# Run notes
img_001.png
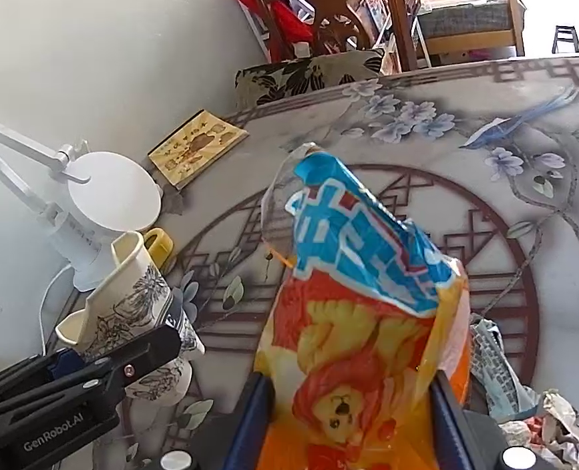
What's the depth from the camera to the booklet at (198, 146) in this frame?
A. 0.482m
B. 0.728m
B. 0.728m
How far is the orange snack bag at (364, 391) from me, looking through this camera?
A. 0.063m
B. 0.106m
B. 0.106m
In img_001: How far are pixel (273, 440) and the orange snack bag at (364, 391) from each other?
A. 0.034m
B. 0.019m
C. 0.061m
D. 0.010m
A. 0.034m
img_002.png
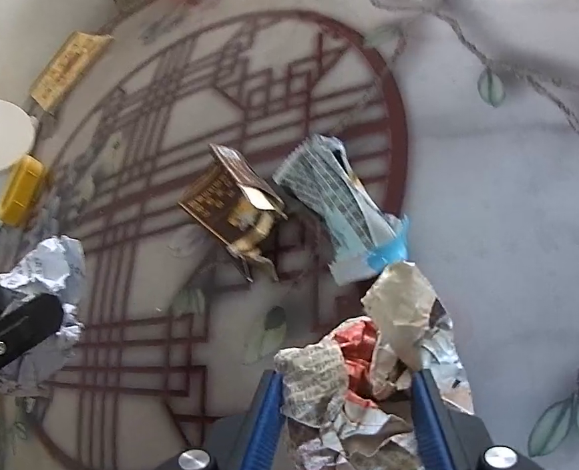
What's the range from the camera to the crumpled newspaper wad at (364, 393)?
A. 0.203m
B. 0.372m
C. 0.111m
C. 0.111m
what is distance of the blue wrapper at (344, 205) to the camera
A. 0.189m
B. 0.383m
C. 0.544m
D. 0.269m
A. 0.189m
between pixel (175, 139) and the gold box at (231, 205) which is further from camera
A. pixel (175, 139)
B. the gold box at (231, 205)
A. pixel (175, 139)
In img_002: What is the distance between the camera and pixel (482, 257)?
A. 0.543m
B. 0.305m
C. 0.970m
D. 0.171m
D. 0.171m
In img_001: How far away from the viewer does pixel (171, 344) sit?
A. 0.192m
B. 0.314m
A. 0.192m
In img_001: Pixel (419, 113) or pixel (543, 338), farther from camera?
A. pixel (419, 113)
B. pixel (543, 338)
A. pixel (419, 113)
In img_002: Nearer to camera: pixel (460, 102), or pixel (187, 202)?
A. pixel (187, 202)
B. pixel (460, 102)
B. pixel (460, 102)
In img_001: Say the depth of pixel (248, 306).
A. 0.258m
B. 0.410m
B. 0.410m
